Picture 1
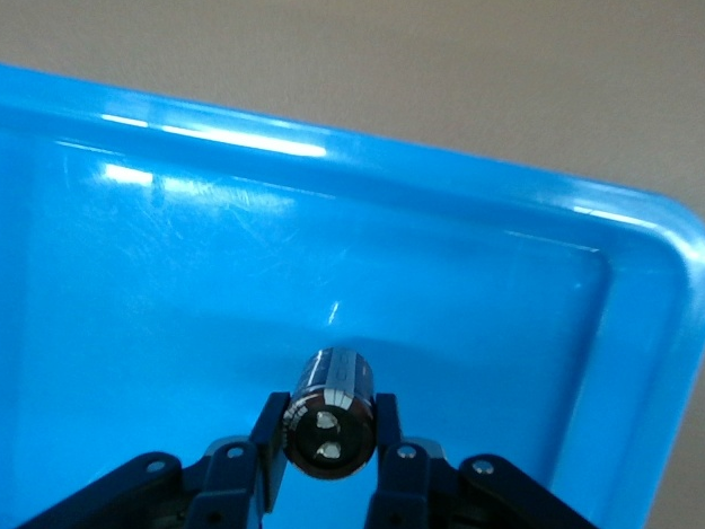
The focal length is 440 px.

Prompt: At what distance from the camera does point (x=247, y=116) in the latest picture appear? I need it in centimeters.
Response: 15.0 cm.

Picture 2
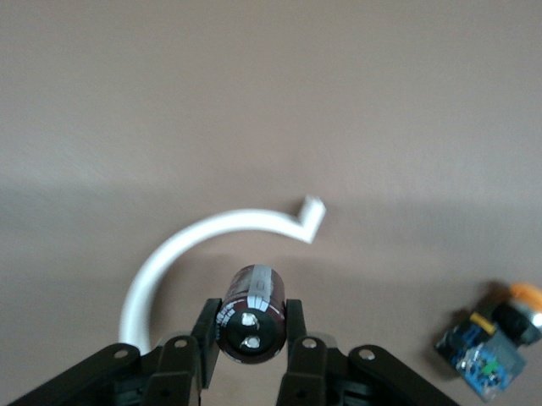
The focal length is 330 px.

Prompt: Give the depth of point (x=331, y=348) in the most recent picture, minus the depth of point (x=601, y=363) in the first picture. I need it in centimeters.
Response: -6.0 cm.

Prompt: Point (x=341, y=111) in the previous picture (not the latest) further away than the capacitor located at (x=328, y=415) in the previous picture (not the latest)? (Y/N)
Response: Y.

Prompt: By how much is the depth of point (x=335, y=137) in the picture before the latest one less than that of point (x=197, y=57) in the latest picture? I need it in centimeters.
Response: 7.0 cm.

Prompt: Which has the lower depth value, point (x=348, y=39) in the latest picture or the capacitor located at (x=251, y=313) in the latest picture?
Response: The capacitor located at (x=251, y=313) in the latest picture.

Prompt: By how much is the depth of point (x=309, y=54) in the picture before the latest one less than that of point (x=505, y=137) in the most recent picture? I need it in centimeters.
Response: 6.1 cm.

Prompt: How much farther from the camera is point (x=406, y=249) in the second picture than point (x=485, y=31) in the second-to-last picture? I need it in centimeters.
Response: 6.2 cm.

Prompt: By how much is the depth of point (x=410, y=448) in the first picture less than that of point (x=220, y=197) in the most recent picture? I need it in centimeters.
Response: 10.6 cm.

